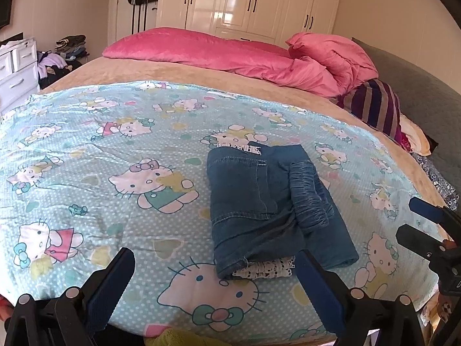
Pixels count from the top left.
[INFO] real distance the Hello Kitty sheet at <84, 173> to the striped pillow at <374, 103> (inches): 47.9
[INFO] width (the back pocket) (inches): 2.7
